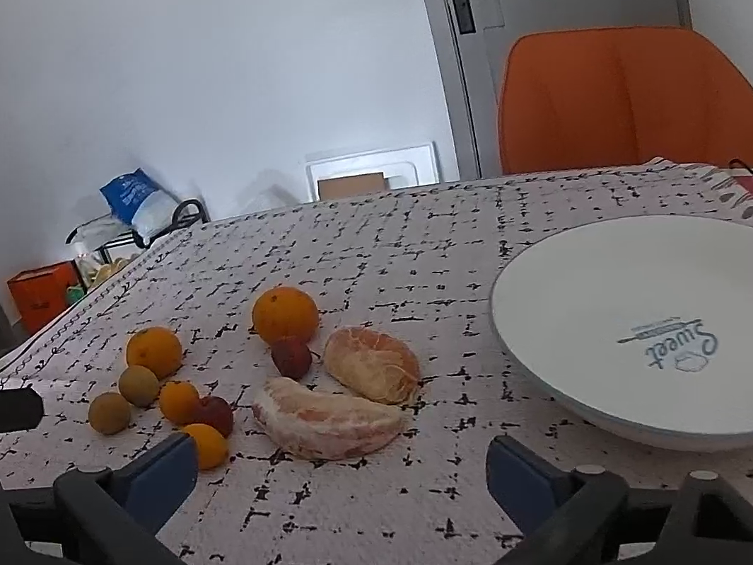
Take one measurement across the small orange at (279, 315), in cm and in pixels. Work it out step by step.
True size ≈ 4.2 cm
Endpoints: (251, 317), (318, 313)
Size in pixels = √((318 − 251)² + (317 − 313)²) = 67 px
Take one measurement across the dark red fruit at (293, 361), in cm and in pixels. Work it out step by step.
True size ≈ 2.5 cm
Endpoints: (281, 338), (302, 376)
Size in pixels = √((302 − 281)² + (376 − 338)²) = 43 px
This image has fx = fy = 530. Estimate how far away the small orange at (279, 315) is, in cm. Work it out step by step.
Depth = focal length × true size / size in pixels = 530 × 4.2 / 67 = 33.2 cm
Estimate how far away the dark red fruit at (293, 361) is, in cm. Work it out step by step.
Depth = focal length × true size / size in pixels = 530 × 2.5 / 43 = 30.8 cm
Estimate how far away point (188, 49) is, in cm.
173.2
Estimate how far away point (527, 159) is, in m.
0.689
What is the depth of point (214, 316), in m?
0.396
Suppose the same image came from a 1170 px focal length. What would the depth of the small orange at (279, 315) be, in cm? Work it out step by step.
Depth = focal length × true size / size in pixels = 1170 × 4.2 / 67 = 73.3 cm
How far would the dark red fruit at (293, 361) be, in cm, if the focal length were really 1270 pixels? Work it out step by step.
Depth = focal length × true size / size in pixels = 1270 × 2.5 / 43 = 73.8 cm
